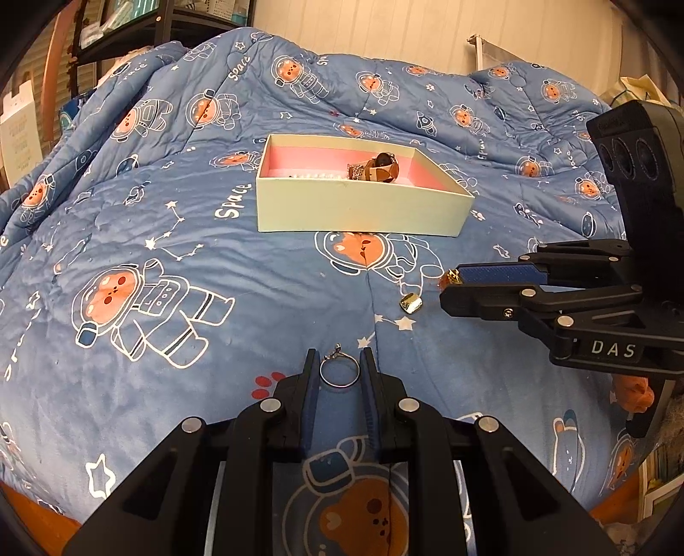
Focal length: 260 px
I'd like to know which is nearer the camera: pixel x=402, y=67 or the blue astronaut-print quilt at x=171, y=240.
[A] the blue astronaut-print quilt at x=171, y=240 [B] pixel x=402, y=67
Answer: A
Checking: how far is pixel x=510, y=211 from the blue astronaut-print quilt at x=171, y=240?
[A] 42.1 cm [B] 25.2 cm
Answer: A
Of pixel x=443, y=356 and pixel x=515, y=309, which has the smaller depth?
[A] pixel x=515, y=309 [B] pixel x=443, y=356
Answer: A
